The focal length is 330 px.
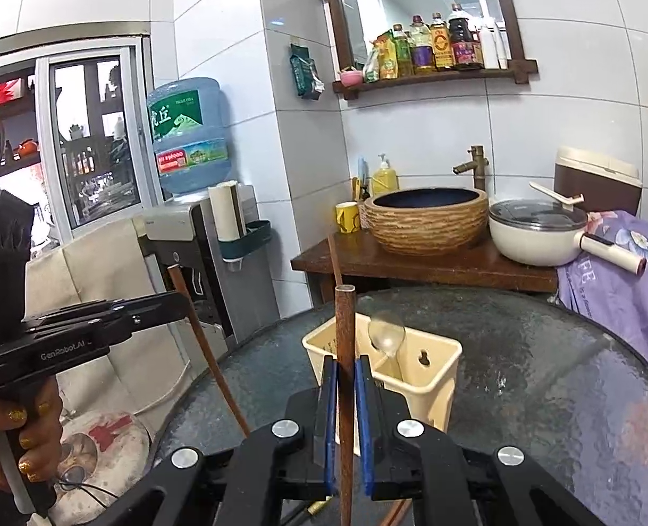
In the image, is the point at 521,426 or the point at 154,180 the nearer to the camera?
the point at 521,426

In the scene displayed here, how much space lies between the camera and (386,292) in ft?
2.46

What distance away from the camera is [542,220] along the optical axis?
2.175ft

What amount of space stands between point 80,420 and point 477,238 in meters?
1.19

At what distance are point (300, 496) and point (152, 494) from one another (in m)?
0.03

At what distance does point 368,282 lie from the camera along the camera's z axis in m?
1.16

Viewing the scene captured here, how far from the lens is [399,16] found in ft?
3.23

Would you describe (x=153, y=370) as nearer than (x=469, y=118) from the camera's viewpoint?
No

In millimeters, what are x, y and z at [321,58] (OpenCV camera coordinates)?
(-20, -823, 1128)

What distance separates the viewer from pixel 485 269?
2.455ft

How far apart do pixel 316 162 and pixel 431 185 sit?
44.7cm

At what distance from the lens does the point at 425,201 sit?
3.618ft

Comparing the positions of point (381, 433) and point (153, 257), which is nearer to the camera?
point (381, 433)

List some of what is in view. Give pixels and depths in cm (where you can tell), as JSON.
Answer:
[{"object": "cream plastic utensil holder", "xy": [429, 362], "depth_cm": 30.1}, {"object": "round glass table", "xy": [583, 389]}, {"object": "clear spoon", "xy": [387, 333]}]

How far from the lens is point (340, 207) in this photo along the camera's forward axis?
1.23 m

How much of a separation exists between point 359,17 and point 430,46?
37.8 centimetres

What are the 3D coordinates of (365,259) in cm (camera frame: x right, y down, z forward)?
(12.1, -1.1, 95.8)

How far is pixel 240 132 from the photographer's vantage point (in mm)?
1068
